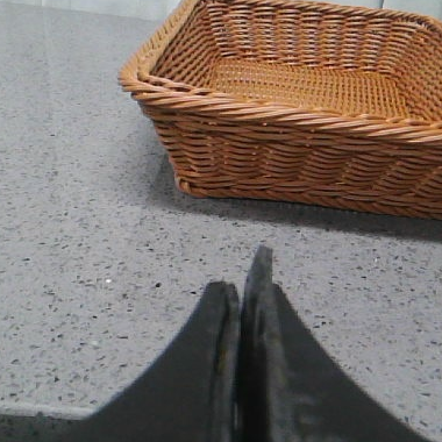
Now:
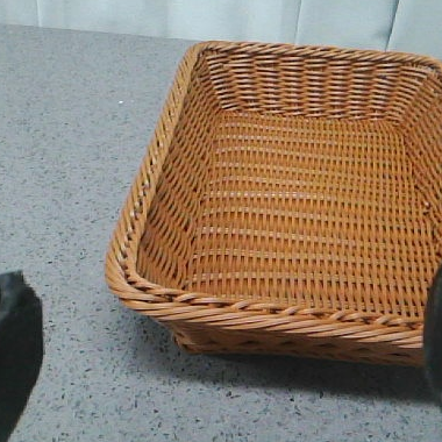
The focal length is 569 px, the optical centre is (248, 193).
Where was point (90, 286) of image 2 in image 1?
[93, 151]
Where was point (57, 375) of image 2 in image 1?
[60, 201]
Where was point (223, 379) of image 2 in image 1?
[229, 215]
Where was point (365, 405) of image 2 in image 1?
[372, 238]
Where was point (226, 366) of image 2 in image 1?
[231, 207]
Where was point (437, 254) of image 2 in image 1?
hidden
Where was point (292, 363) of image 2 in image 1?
[297, 209]
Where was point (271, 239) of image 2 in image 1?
hidden
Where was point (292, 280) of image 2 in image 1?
hidden
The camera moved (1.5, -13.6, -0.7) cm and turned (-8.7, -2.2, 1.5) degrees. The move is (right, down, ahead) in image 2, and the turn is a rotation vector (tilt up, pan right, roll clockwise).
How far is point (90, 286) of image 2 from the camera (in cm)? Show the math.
Match in image 1: (93, 151)
Lens distortion: small
Without the rotation = (93, 151) rotated by (8.7, 2.2, -1.5) degrees = (111, 67)
Shift in y = 67 - 286 = -219 px
Pixels from centre = 67 - 193 = -126 px
Depth = (focal length * move down - pixels from centre * move ahead) / shift = (569 * (-13.6) - (-126) * (-0.7)) / (-219) = (-7738.4 - 88.2) / (-219) = -7826.6 / (-219) = 35.7 cm
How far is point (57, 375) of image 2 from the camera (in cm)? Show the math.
Match in image 1: (60, 201)
Lens distortion: small
Without the rotation = (60, 201) rotated by (8.7, 2.2, -1.5) degrees = (82, 119)
Shift in y = 119 - 375 = -256 px
Pixels from centre = 119 - 193 = -74 px
Depth = (focal length * move down - pixels from centre * move ahead) / shift = (569 * (-13.6) - (-74) * (-0.7)) / (-256) = (-7738.4 - 51.8) / (-256) = -7790.2 / (-256) = 30.4 cm
